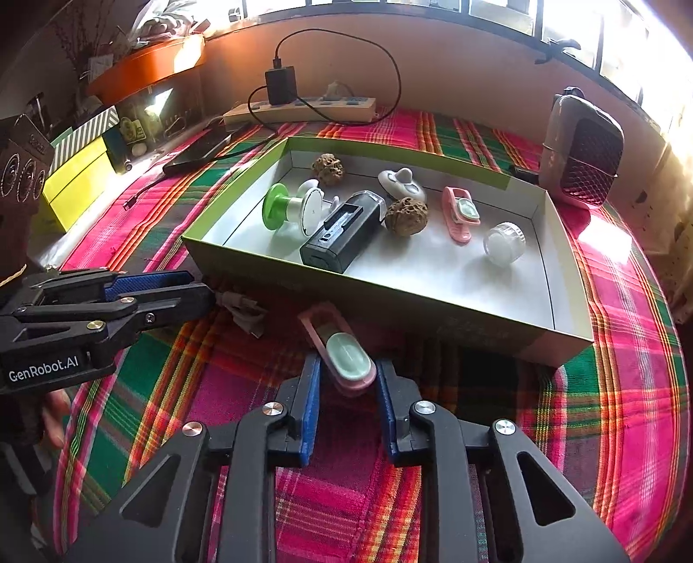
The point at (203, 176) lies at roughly 25 cm from the camera.
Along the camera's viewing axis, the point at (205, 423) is 11 cm out.
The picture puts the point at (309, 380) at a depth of 9 cm.
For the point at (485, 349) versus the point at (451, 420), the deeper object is the point at (485, 349).
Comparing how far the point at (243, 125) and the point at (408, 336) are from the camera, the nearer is the point at (408, 336).
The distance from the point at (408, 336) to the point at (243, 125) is 39 cm.
